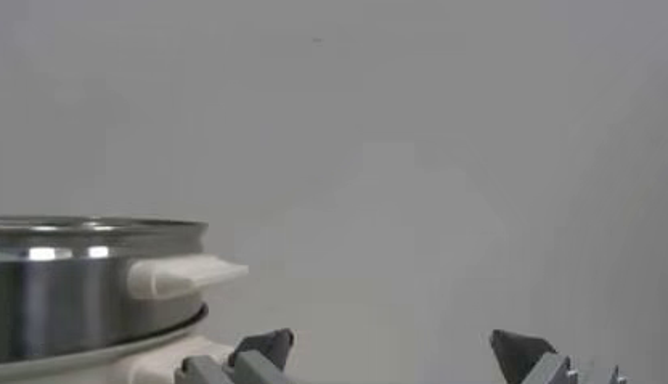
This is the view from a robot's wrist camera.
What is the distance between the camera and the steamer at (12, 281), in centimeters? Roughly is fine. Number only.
29
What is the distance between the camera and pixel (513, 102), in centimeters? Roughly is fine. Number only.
66
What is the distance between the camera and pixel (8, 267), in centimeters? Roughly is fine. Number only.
29
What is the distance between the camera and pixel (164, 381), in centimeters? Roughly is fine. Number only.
32
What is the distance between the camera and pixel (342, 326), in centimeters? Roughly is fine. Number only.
70
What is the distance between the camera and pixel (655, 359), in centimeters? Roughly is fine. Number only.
63
